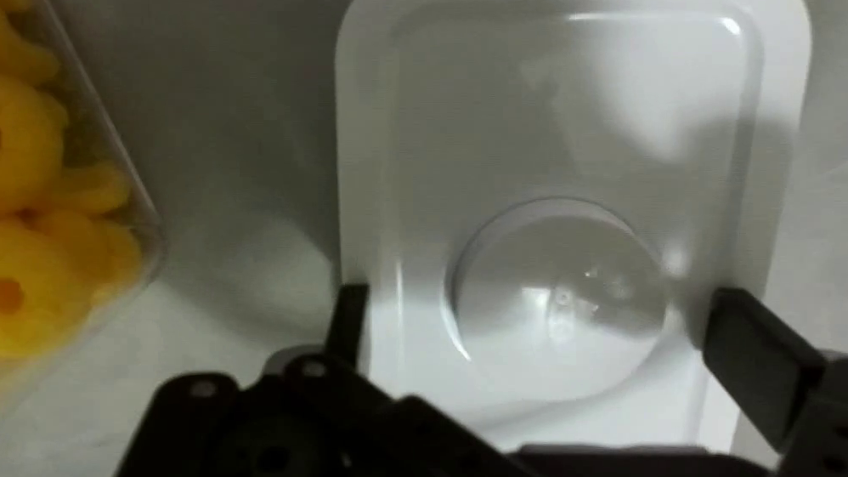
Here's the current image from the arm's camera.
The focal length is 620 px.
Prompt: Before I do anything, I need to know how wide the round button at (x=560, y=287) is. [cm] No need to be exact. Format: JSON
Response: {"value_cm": 5}

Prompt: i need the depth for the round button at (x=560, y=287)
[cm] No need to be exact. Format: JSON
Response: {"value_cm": 15}

